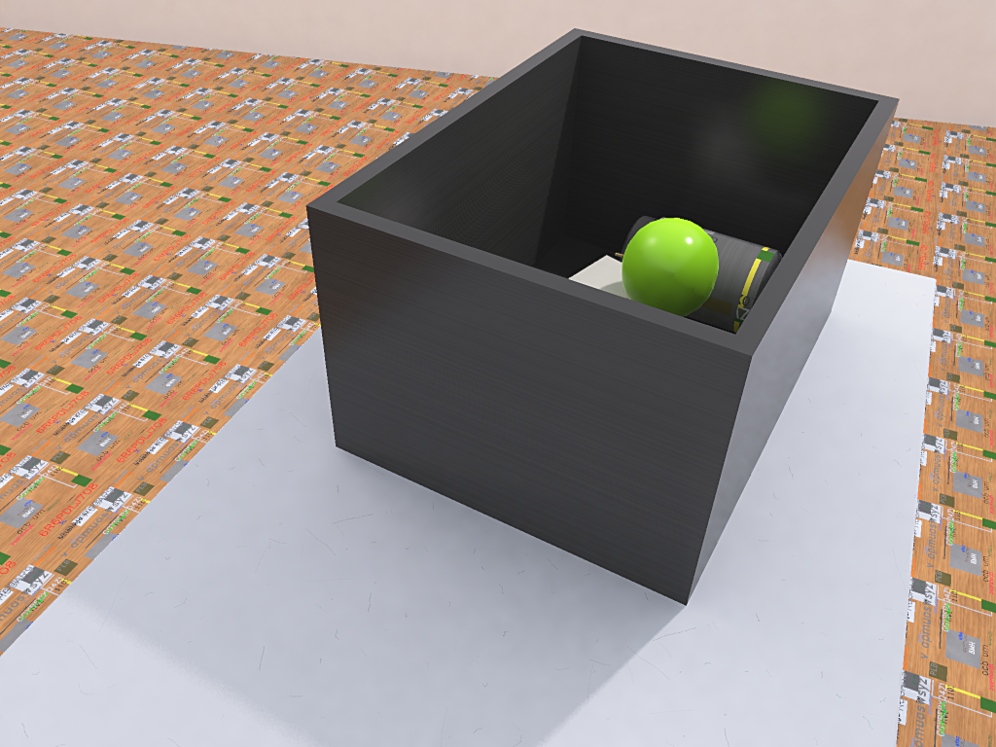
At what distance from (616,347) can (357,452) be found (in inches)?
10.92

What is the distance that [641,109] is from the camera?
858 millimetres

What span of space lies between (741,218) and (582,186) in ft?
0.553

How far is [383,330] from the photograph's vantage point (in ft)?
2.039

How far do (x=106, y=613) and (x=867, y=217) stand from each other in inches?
93.08

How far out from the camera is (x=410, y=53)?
10.495 feet

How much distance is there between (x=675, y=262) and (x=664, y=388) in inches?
7.99

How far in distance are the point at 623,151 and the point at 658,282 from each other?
23.9 centimetres

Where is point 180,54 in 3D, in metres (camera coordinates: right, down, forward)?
(-1.149, -1.152, 3.276)

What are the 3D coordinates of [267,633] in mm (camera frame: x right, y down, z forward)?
(-152, 171, 597)

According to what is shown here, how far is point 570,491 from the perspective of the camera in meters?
0.617

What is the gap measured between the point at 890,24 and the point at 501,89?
258.1 cm

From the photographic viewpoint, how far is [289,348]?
199.0cm

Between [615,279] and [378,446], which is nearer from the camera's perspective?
[378,446]

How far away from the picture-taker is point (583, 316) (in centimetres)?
52.5

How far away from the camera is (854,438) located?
75.6cm

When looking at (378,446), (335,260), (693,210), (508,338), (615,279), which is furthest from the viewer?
(693,210)

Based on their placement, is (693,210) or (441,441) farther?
(693,210)

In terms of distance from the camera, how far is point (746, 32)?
9.645ft

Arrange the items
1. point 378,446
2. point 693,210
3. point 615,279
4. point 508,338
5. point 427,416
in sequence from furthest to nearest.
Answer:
point 693,210 > point 615,279 > point 378,446 > point 427,416 > point 508,338

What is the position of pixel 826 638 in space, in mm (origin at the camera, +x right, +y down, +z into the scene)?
(219, 177, 605)

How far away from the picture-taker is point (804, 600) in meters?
0.628

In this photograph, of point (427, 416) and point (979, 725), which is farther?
point (979, 725)
